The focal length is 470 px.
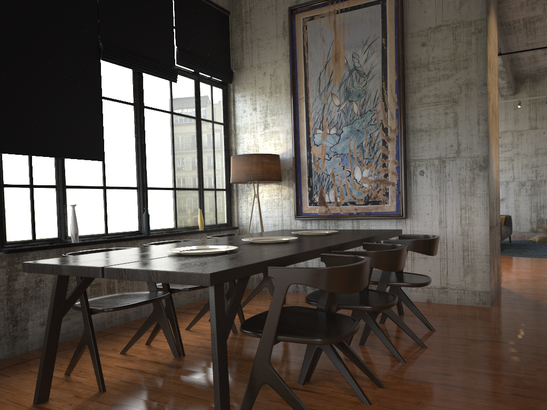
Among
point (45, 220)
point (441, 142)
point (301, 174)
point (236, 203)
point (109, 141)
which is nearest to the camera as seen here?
point (45, 220)

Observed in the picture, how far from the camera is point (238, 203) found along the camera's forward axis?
25.0 ft

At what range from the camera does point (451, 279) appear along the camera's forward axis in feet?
19.8

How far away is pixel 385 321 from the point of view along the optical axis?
5.27 metres

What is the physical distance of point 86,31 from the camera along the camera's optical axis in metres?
5.18

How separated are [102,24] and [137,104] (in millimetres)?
977

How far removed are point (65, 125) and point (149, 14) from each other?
2018 millimetres

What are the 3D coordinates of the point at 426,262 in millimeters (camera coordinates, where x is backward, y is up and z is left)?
(-6178, -550, -1997)

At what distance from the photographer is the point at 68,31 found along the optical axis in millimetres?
4974

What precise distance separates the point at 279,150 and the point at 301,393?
4.49 metres

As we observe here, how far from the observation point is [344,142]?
21.7ft

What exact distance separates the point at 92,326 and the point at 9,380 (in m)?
0.90

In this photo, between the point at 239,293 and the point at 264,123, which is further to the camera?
the point at 264,123

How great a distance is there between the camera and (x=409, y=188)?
624cm

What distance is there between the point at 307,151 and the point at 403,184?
4.90 ft

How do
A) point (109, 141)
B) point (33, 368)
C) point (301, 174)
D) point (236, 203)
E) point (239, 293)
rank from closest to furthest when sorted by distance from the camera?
1. point (239, 293)
2. point (33, 368)
3. point (109, 141)
4. point (301, 174)
5. point (236, 203)

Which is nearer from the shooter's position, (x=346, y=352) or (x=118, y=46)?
(x=346, y=352)

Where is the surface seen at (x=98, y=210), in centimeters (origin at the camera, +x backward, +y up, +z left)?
(-539, 11, 200)

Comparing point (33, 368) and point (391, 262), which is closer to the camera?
point (391, 262)

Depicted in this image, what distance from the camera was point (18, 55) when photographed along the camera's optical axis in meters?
4.50

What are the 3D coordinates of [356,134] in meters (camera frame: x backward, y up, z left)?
(-6.51, 1.18, -1.14)

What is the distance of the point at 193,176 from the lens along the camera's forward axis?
685 cm

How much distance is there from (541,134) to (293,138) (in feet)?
38.5
